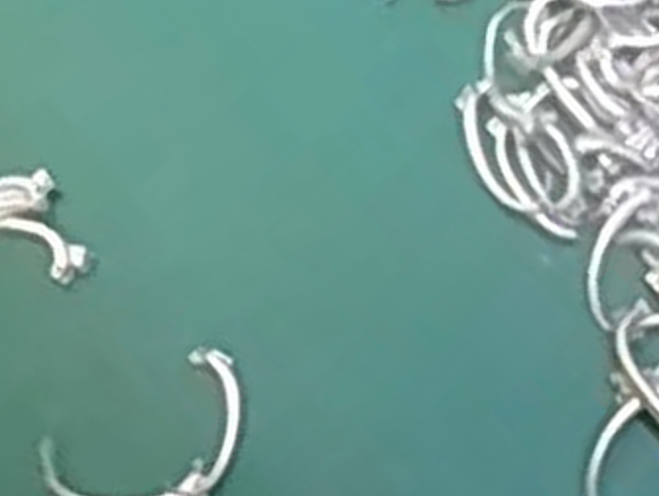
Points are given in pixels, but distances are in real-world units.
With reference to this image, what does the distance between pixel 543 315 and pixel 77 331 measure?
9.5 cm

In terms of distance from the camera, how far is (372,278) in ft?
1.061

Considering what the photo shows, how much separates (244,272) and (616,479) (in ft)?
0.284

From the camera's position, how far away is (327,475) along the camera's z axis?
31.4 centimetres

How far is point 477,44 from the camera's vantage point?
0.331 metres

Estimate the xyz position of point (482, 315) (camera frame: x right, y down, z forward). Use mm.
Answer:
(31, 14, 318)

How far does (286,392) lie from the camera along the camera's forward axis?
319 millimetres

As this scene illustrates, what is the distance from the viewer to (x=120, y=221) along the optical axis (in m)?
0.330

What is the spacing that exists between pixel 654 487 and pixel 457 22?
10.6 cm

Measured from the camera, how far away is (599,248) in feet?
1.044

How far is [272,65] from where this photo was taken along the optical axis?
33.6 centimetres

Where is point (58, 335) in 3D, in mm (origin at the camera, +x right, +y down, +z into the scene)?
(-55, 18, 326)

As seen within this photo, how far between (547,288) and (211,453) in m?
0.075

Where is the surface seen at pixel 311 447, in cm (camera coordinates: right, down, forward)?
(-0.3, 4.0, 31.6)

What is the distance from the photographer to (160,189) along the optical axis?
1.089 feet

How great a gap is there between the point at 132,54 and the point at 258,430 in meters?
0.085

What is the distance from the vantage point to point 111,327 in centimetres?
32.6
